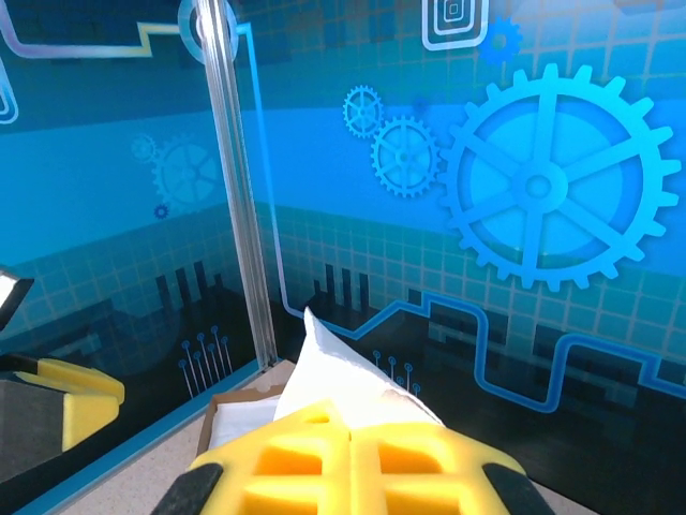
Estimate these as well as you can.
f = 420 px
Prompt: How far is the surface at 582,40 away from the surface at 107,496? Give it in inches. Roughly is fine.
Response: ~38 inches.

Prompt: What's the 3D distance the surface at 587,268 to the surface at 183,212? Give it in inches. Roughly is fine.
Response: ~28 inches.

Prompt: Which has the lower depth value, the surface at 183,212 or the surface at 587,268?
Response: The surface at 587,268.

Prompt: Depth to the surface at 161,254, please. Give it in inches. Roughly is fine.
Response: ~33 inches.

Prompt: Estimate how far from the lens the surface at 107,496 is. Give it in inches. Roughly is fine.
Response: ~28 inches.

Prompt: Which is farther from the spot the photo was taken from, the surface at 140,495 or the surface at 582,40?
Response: The surface at 140,495.

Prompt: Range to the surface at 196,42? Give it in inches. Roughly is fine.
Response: ~31 inches.

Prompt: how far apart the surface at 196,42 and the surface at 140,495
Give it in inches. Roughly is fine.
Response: ~33 inches.

